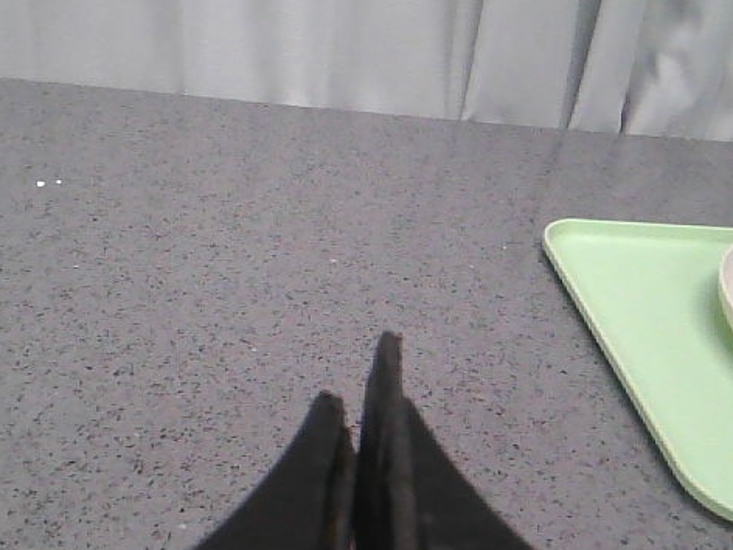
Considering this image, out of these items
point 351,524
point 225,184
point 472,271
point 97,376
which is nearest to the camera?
point 351,524

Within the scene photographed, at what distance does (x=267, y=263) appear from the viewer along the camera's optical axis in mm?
478

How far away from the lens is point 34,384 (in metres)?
0.365

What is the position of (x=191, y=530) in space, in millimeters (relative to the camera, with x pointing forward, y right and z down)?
(310, -71, 103)

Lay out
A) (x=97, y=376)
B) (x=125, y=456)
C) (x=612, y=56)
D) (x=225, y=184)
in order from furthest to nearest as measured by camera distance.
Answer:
(x=612, y=56), (x=225, y=184), (x=97, y=376), (x=125, y=456)

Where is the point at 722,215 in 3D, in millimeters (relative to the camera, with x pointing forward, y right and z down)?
(628, 293, -49)

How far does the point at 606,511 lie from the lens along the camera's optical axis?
347 millimetres

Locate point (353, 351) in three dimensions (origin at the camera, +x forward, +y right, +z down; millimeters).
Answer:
(416, -7, 42)

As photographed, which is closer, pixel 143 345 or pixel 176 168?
pixel 143 345

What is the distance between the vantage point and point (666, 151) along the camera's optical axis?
0.729 meters

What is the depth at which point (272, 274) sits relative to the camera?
46.9 centimetres

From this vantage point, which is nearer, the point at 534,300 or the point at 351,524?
the point at 351,524

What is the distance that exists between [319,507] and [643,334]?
0.416m

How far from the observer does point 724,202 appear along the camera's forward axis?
25.55 inches

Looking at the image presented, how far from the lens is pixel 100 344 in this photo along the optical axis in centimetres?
39.5

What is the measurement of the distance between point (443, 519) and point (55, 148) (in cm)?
54.8

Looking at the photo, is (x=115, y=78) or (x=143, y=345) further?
(x=115, y=78)

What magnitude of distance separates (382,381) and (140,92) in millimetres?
611

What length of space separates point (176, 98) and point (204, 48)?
0.049 meters

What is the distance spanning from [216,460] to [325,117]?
1.353 ft

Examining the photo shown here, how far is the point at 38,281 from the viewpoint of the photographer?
43.0cm

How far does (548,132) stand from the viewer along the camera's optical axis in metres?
0.729

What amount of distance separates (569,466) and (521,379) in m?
0.061
